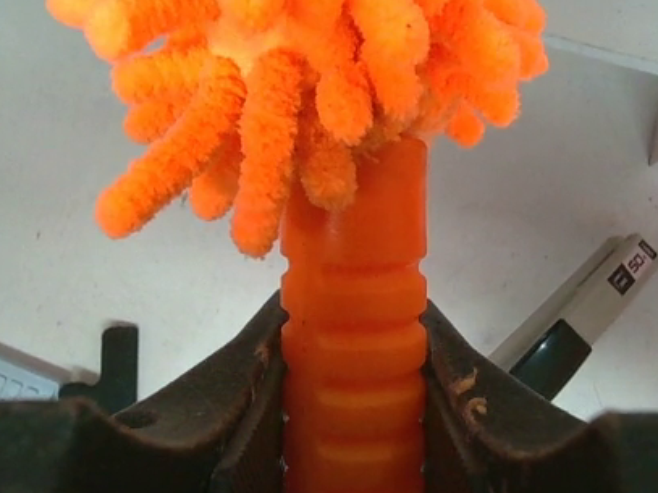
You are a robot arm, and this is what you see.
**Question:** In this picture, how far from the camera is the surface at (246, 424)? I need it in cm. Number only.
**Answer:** 7.8

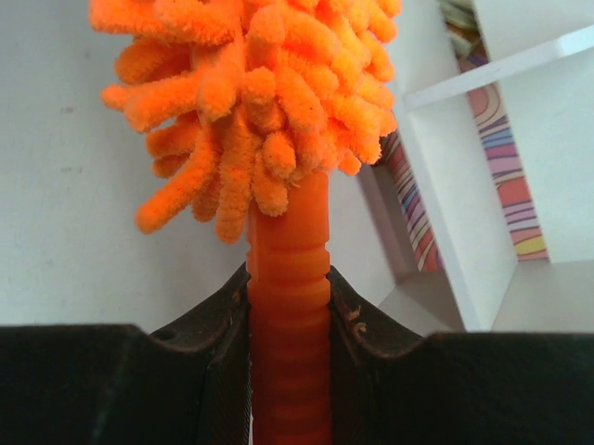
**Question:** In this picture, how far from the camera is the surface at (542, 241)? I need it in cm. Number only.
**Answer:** 36.8

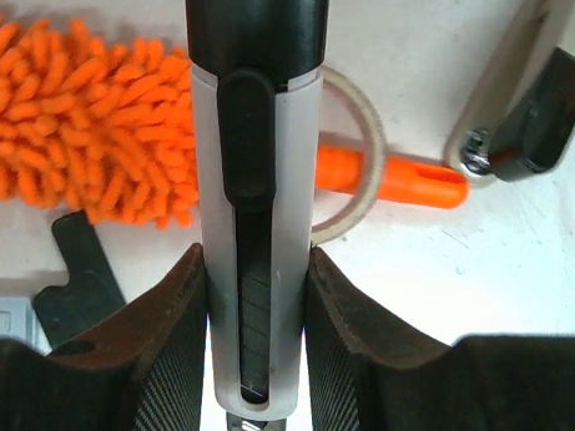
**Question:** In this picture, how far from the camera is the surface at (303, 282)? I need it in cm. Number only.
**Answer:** 12.4

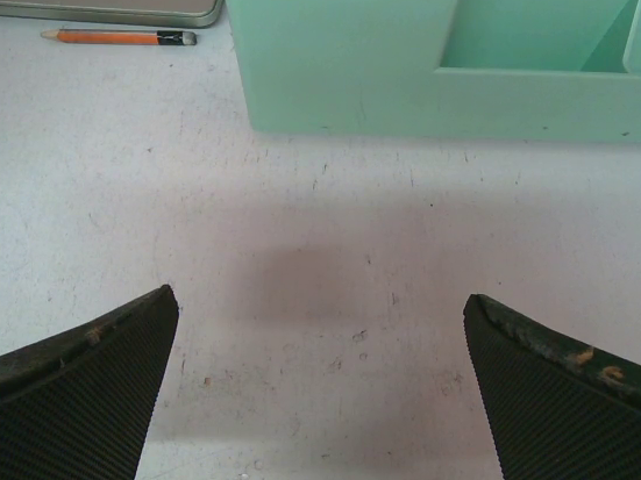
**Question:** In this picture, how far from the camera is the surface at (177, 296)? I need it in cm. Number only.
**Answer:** 19.3

